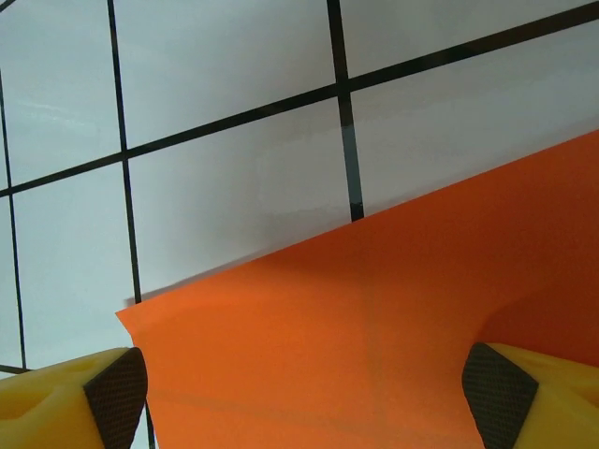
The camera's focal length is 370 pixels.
- Align with the paper at 373,346: left or right? Answer in JSON.
- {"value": "right"}
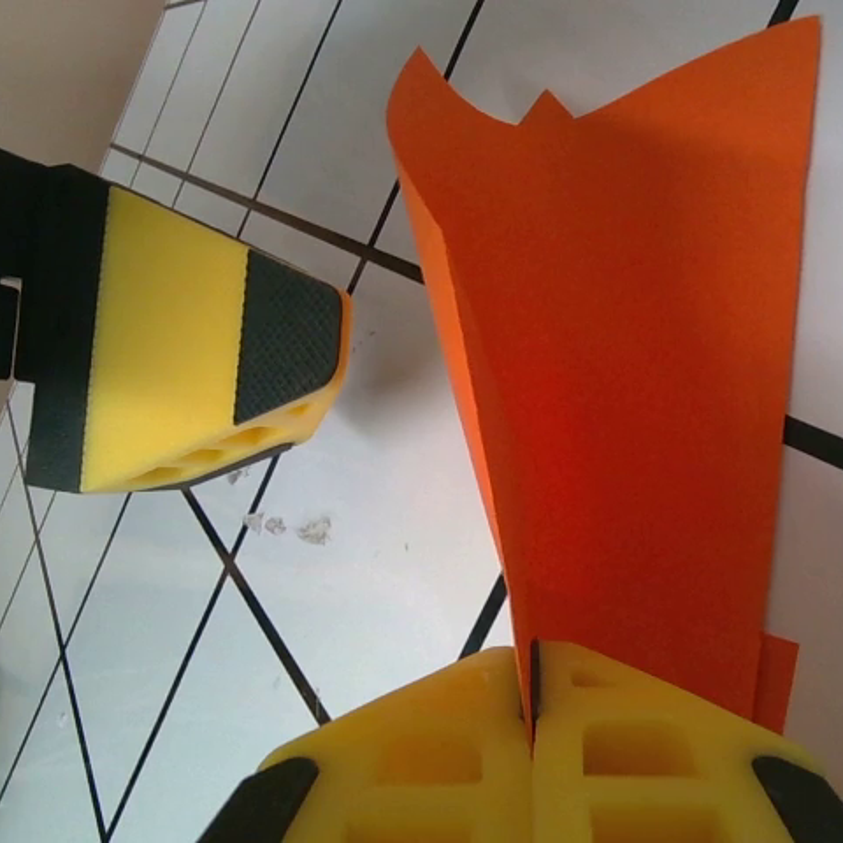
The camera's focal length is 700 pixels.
- Align with the paper plane at 633,369: left or right? Answer in JSON.
- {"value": "right"}
